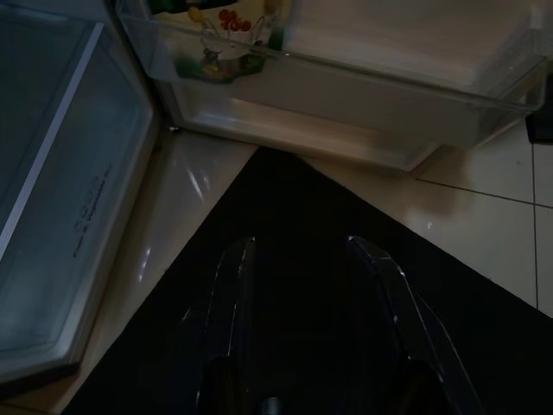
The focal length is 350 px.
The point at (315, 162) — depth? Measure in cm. 73 centimetres
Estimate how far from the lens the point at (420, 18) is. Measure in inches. 14 inches
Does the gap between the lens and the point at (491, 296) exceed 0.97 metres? No
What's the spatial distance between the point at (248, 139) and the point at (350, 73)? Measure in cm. 39 centimetres
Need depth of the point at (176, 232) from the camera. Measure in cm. 67 centimetres
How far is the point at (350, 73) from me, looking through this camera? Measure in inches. 13 inches
